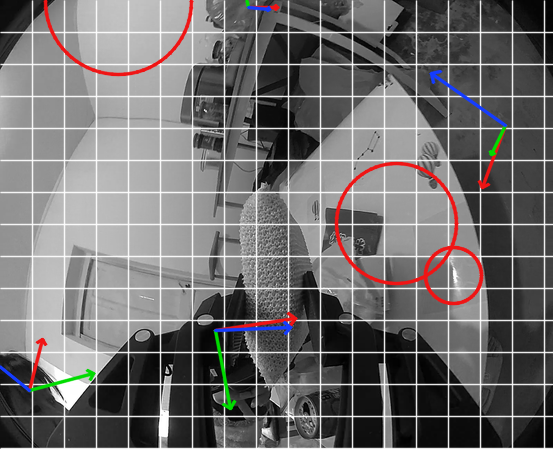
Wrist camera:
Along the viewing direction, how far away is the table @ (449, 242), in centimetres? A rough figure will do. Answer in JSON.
{"answer_cm": 15}
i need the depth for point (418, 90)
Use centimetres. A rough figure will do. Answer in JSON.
{"answer_cm": 46}
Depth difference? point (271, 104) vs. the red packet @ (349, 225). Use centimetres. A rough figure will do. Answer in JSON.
{"answer_cm": 141}
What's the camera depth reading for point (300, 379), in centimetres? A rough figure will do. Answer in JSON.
{"answer_cm": 27}
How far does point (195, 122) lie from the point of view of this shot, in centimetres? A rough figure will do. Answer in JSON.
{"answer_cm": 73}
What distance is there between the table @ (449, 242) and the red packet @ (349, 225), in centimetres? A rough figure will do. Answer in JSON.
{"answer_cm": 16}
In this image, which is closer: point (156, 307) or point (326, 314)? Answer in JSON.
{"answer": "point (326, 314)"}
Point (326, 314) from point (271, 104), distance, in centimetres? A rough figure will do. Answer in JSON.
{"answer_cm": 202}
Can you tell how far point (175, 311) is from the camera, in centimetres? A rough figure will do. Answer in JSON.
{"answer_cm": 164}
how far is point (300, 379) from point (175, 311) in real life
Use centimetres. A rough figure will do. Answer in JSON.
{"answer_cm": 172}
